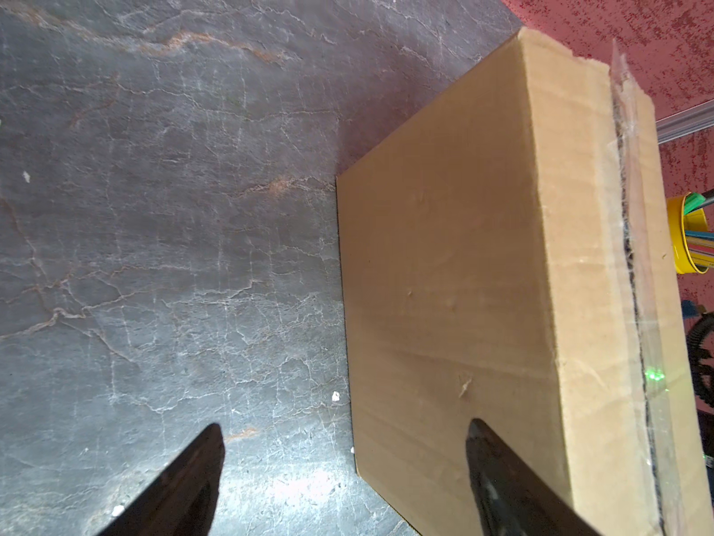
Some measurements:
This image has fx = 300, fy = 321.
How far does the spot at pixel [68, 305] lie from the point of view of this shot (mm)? 163 millimeters.
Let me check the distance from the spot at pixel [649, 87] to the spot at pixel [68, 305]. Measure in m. 0.878 meters.
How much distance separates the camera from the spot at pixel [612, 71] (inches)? 5.9 inches.
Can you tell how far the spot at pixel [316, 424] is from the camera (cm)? 23.0 centimeters.
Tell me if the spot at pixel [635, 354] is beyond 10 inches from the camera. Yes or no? No.
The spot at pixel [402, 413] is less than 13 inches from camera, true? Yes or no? Yes.
